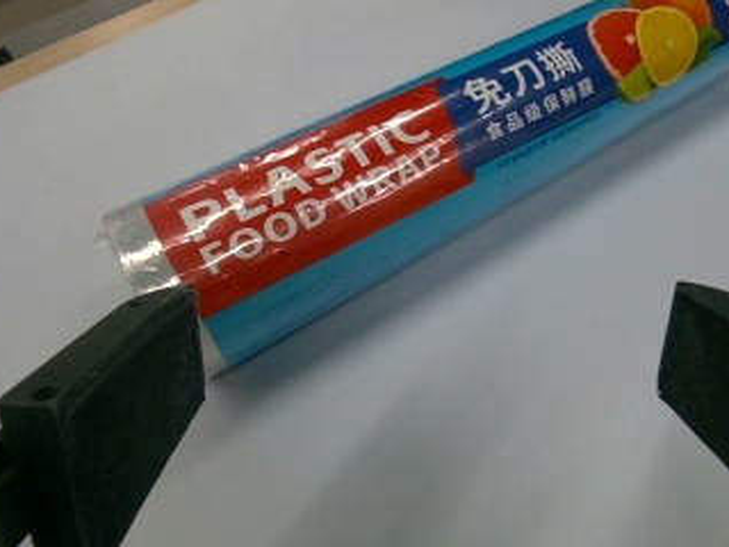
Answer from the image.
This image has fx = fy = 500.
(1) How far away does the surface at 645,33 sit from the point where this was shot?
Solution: 187 mm
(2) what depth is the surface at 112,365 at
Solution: 68 mm
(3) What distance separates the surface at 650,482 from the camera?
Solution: 137 mm
